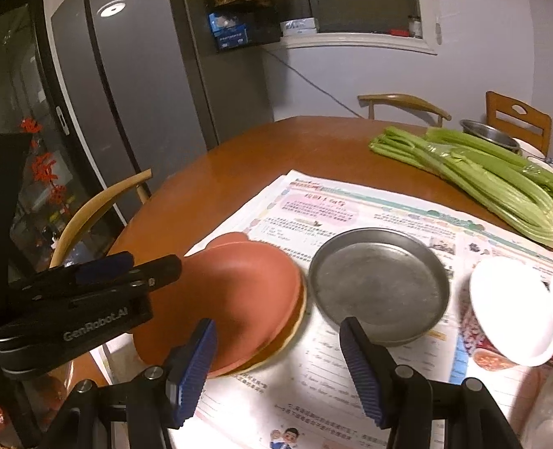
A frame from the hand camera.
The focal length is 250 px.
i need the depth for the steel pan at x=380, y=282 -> 231 mm
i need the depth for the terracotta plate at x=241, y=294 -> 232 mm
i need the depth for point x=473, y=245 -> 245 mm
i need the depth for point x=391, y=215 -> 309 mm
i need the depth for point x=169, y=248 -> 322 mm
